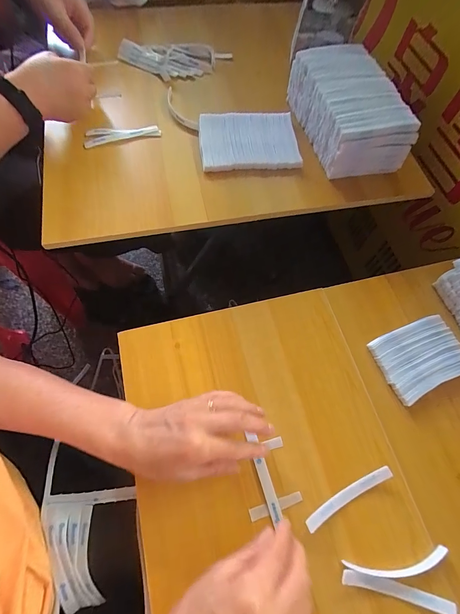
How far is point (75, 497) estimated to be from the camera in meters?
0.35

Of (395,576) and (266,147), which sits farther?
(266,147)

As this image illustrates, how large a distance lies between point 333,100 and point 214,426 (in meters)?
0.48

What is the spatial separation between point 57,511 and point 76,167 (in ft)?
1.64

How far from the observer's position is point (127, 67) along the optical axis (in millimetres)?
583

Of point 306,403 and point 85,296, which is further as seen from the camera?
point 85,296

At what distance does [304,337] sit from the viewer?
42.6 centimetres

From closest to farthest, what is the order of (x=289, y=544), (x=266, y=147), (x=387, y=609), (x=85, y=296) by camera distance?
(x=289, y=544), (x=387, y=609), (x=266, y=147), (x=85, y=296)

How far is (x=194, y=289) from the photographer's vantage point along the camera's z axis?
100.1cm

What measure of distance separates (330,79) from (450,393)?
0.48 meters

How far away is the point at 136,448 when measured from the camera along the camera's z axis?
298 millimetres

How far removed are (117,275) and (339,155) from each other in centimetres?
70.6

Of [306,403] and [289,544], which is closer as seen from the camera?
[289,544]

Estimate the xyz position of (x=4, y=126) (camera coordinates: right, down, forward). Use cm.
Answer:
(-29.3, -23.4, 39.6)

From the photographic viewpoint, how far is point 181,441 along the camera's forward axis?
0.957ft

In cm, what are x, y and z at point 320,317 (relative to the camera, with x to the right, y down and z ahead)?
(12.9, 1.5, 43.3)

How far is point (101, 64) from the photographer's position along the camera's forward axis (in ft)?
1.95

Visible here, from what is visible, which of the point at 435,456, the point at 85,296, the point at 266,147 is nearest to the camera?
the point at 435,456

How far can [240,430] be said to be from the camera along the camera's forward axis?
312 millimetres

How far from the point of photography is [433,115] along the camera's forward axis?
0.55 m

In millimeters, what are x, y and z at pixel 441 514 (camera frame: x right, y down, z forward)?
(246, 242, 356)

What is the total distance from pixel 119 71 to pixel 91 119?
138 millimetres

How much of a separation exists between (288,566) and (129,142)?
0.57 meters
